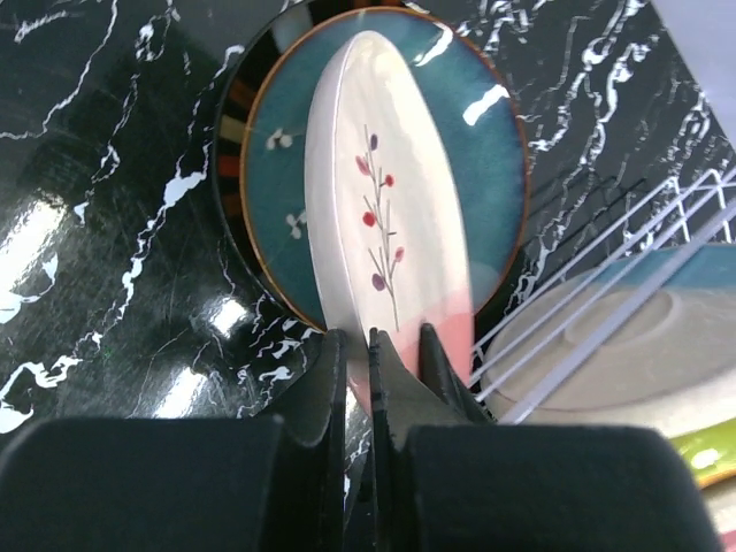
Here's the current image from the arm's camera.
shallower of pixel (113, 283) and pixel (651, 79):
pixel (113, 283)
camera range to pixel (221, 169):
246 millimeters
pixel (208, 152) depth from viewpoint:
267 millimeters
